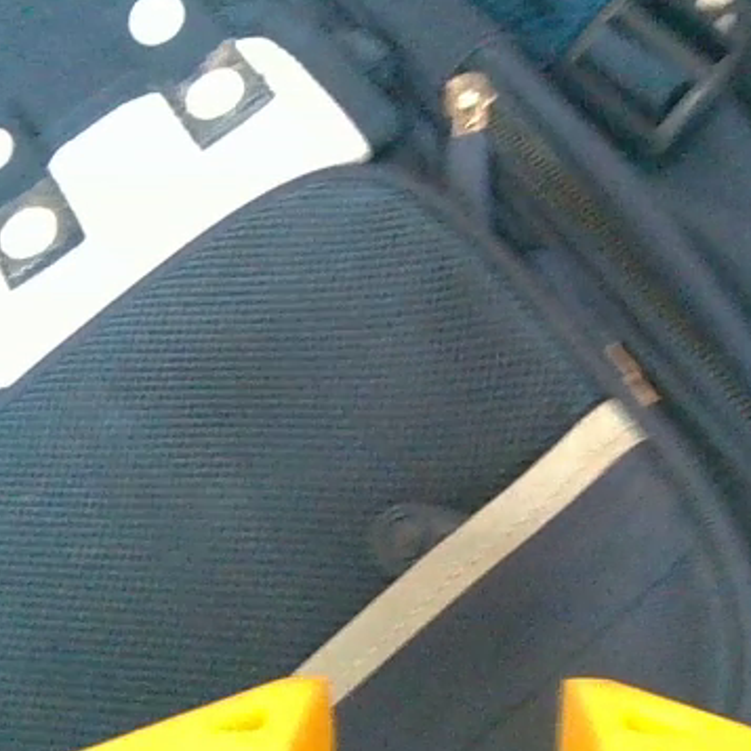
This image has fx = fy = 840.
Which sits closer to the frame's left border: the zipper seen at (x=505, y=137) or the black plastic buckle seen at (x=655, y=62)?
the zipper
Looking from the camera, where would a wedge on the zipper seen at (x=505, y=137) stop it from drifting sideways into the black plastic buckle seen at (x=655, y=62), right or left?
right
